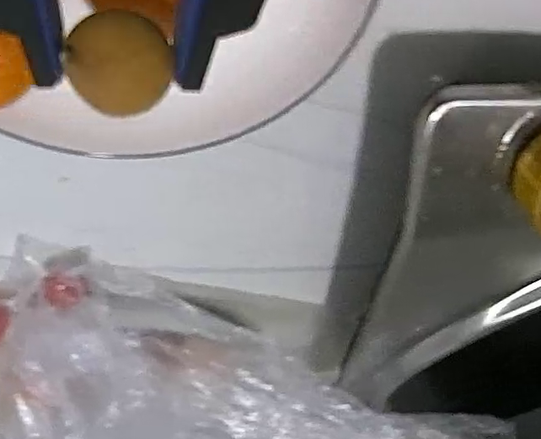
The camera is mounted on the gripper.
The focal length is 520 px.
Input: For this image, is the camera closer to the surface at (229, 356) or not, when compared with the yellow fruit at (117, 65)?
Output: No
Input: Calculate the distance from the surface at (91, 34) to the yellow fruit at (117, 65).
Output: 0.010 meters
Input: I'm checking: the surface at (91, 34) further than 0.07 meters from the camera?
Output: Yes
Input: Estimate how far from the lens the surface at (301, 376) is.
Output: 0.344 meters
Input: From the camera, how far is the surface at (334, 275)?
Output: 0.376 meters
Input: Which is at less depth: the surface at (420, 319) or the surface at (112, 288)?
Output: The surface at (420, 319)
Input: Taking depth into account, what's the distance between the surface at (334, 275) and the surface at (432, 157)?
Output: 0.211 meters
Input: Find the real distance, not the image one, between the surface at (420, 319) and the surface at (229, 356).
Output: 0.142 meters
